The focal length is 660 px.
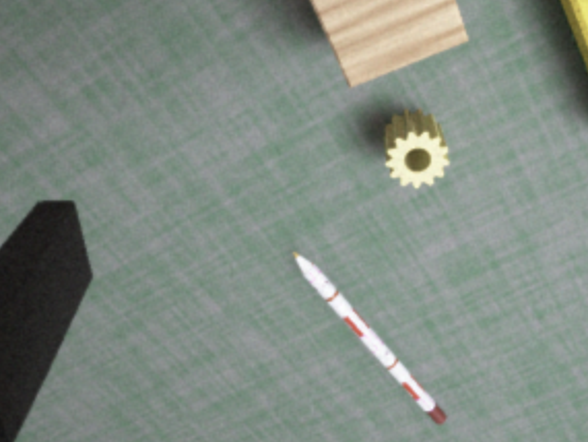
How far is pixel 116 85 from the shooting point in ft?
0.92

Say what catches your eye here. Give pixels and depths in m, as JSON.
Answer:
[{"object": "gear", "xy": [415, 135], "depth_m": 0.258}, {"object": "pen", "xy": [370, 337], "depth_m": 0.339}]

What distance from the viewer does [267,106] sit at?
0.920ft

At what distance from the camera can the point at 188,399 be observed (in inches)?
14.96

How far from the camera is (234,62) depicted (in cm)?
27.1

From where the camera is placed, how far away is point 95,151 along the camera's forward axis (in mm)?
298
